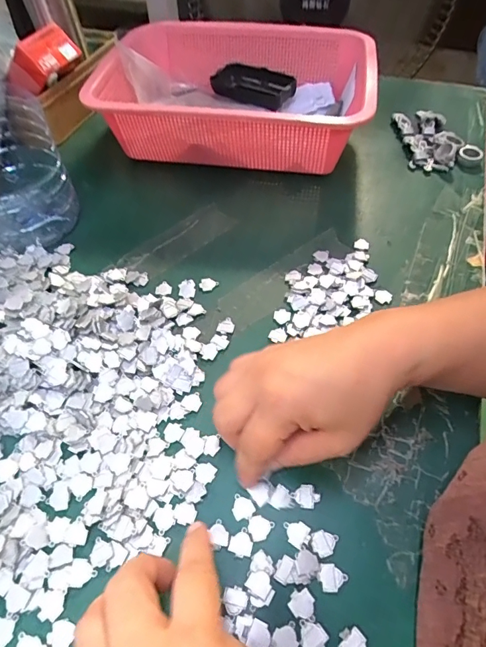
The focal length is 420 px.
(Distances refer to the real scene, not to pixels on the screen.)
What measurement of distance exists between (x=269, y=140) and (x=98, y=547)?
0.380 metres

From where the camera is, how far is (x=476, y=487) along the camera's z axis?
20.2cm

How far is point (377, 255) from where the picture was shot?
1.287 ft

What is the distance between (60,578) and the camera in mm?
243

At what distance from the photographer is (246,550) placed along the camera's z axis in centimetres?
24.9

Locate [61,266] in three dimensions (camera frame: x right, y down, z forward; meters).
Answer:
(-0.170, -0.053, 0.390)

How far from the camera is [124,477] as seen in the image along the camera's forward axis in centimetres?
27.3

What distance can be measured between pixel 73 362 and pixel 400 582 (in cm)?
25.7

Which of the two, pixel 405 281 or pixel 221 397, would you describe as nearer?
pixel 221 397

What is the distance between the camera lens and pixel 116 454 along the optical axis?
0.282 meters

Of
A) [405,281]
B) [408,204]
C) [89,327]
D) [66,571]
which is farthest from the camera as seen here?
[408,204]

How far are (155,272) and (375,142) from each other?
1.052 feet

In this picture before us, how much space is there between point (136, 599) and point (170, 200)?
1.214 ft

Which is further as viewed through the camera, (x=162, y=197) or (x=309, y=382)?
(x=162, y=197)

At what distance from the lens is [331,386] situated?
0.226 m

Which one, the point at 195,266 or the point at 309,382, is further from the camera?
the point at 195,266

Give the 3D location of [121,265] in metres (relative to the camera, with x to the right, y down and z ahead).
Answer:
(-0.115, -0.055, 0.393)

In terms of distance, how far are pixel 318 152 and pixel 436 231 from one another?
0.143 m

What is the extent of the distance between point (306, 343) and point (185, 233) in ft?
0.709

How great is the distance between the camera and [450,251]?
40.2cm

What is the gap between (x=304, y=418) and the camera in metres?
0.224

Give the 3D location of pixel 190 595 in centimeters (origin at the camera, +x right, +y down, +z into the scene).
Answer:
(-2.4, 12.5, 19.2)

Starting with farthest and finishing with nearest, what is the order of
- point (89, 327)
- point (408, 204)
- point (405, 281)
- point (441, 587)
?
point (408, 204), point (405, 281), point (89, 327), point (441, 587)
